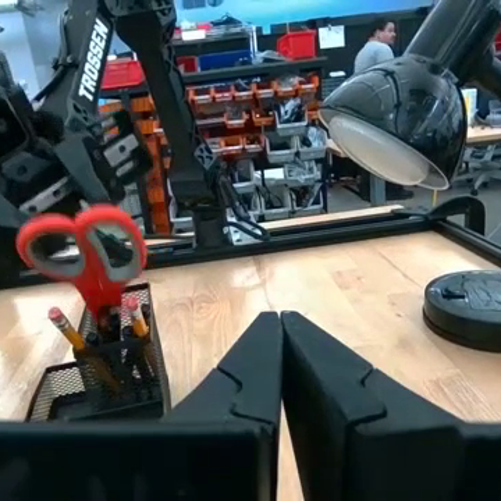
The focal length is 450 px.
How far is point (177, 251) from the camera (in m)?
0.731
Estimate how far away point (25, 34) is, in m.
3.867
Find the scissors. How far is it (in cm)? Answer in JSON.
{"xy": [99, 277], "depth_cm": 28.2}
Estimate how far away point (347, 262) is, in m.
0.649
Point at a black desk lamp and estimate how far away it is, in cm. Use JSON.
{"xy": [393, 116], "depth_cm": 34.3}
